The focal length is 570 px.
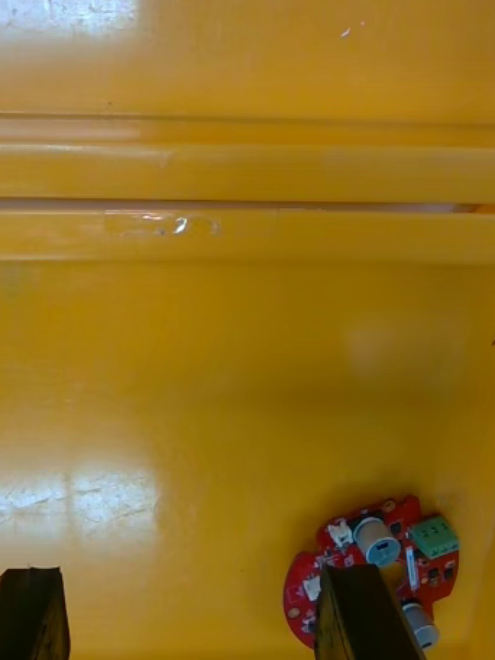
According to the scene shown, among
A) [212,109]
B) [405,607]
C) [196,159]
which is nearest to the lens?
[196,159]

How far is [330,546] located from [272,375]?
84 millimetres

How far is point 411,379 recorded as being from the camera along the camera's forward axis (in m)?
0.254

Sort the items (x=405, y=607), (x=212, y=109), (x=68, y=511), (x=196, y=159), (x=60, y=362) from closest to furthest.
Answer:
1. (x=196, y=159)
2. (x=212, y=109)
3. (x=60, y=362)
4. (x=68, y=511)
5. (x=405, y=607)

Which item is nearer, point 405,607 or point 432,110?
point 432,110

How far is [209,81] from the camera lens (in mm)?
199

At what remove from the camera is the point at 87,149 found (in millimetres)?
144

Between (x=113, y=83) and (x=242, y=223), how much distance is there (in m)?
0.084

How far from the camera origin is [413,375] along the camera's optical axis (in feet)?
0.831

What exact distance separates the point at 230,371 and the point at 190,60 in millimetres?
122

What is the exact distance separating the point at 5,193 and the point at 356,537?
206mm

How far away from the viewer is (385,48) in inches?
7.97

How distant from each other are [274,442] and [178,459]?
4.4 centimetres

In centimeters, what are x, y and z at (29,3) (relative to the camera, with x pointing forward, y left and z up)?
(18.3, 7.4, 11.1)

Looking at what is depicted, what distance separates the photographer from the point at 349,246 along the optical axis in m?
0.162

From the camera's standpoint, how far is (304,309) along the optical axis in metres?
0.236

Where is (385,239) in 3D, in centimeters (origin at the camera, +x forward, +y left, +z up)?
(16.2, -3.8, 2.5)

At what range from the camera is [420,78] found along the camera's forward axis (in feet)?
0.681

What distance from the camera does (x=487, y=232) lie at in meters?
0.164

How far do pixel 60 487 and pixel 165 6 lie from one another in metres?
0.202

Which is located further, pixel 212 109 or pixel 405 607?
pixel 405 607

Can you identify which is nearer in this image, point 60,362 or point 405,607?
point 60,362

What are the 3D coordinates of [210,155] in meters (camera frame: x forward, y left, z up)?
(0.148, 0.010, 0.046)
